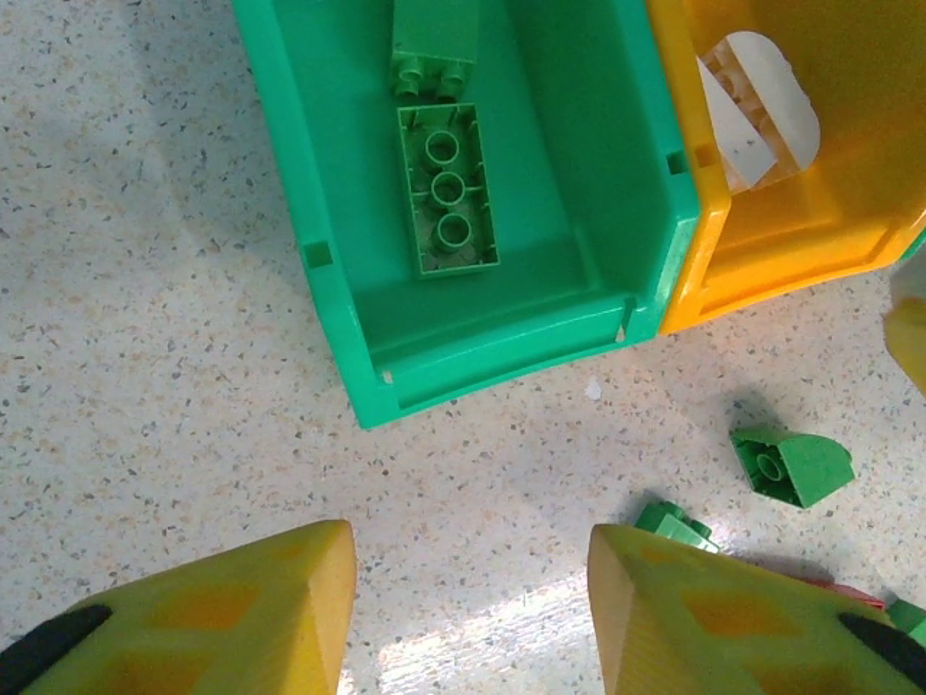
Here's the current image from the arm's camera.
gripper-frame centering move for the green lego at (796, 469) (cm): right: 13.6 and down: 7.9
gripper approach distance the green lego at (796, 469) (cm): 12.0
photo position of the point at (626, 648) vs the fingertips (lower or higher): lower
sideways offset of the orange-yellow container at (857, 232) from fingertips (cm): right: 15.6
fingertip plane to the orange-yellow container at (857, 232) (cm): 15.8
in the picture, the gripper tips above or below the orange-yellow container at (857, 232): below
